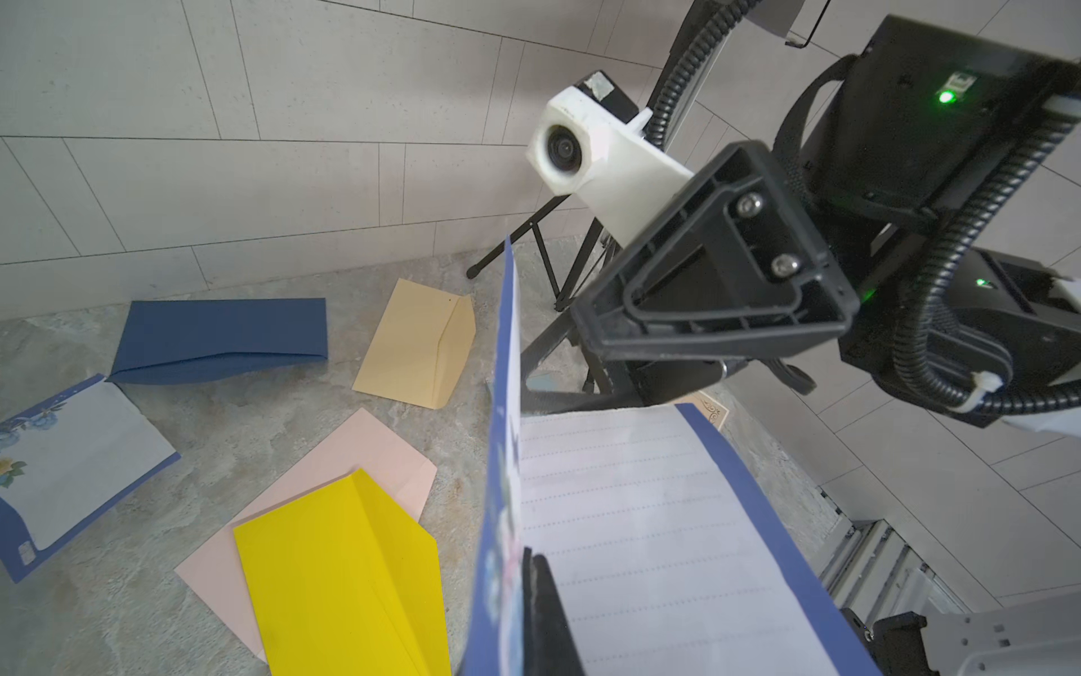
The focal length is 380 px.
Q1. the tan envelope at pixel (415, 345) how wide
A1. around 13.8 cm

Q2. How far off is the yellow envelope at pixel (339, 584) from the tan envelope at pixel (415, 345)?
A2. around 29.3 cm

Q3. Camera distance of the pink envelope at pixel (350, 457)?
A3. around 43.8 cm

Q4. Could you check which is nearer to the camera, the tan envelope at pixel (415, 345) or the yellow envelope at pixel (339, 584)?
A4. the yellow envelope

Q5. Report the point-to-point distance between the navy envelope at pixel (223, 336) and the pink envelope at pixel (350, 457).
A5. around 22.5 cm

